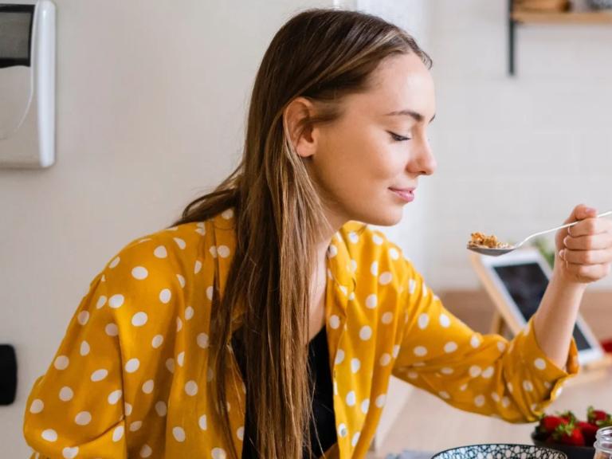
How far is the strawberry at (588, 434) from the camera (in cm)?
127.9
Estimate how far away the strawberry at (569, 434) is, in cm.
125.2
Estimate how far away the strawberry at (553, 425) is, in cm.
130.4
